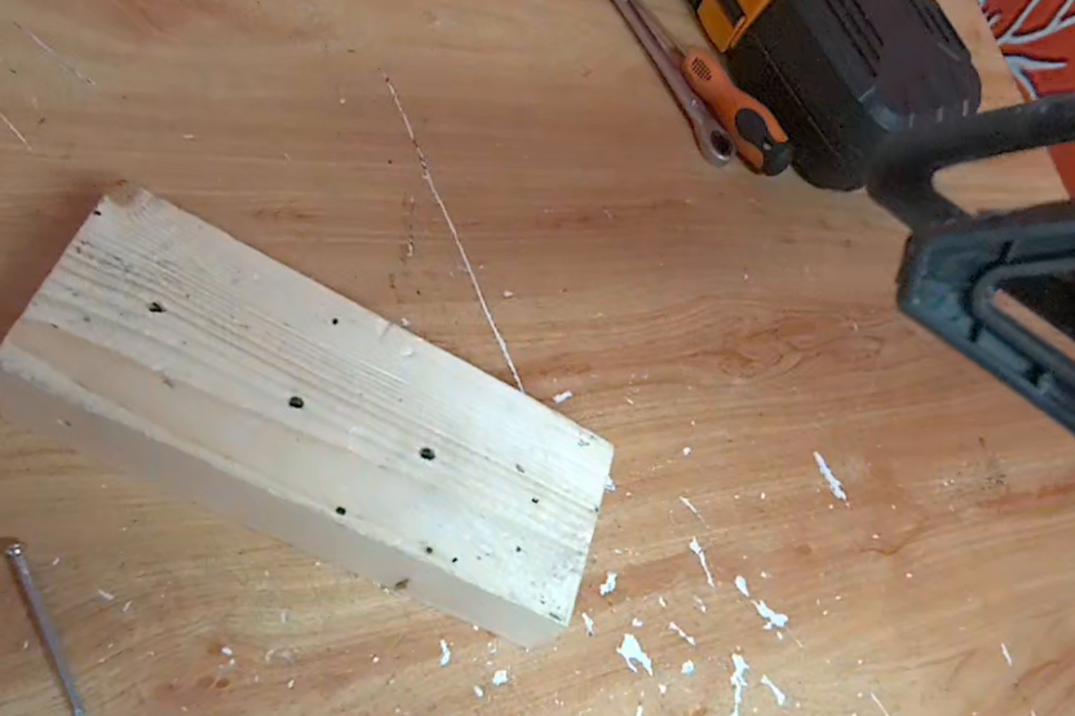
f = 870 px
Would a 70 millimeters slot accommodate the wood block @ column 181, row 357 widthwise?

No.

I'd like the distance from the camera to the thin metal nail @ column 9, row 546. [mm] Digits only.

282

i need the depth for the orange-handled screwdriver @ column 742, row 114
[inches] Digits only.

20.2

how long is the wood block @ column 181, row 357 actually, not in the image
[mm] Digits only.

201

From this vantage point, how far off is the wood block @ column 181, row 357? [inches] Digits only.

11.4

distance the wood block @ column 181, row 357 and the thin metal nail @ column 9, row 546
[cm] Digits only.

7.9

